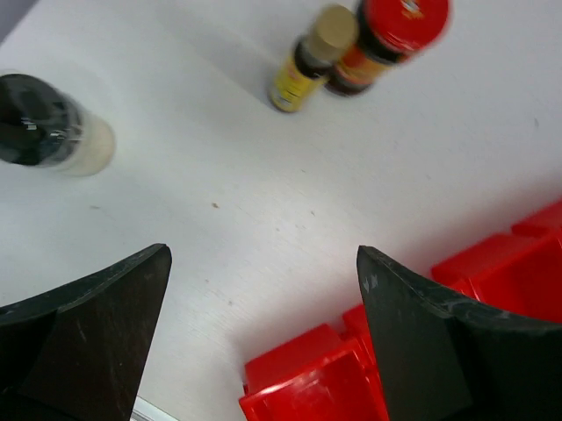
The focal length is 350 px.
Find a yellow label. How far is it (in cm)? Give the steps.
Pixel: (291, 88)
Opposite edges: (277, 75), (307, 96)
Size in pixels = √((307 − 277)² + (96 − 75)²) = 37 px
Real size ≈ 3.3 cm
Depth = focal length × real size ÷ size in pixels = 350 × 3.3 ÷ 37 = 31.2 cm
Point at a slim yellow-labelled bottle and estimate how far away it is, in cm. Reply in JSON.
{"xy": [332, 34], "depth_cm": 22.5}
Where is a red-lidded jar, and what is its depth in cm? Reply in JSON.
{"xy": [397, 28], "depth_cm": 23.9}
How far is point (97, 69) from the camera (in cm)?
33.8
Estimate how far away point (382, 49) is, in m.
0.255
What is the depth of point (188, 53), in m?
0.353
